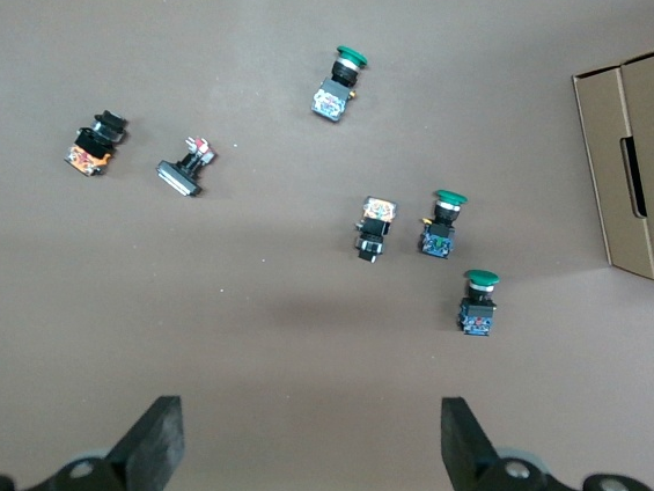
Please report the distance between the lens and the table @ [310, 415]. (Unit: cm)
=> 61.1 centimetres
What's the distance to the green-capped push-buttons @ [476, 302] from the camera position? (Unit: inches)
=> 21.8 inches
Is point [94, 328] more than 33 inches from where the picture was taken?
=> nope
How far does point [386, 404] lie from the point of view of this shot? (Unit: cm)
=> 60.6 centimetres
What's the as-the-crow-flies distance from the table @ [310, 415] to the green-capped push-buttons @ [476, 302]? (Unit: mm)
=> 269 millimetres
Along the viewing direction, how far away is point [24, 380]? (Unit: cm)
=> 60.6 centimetres
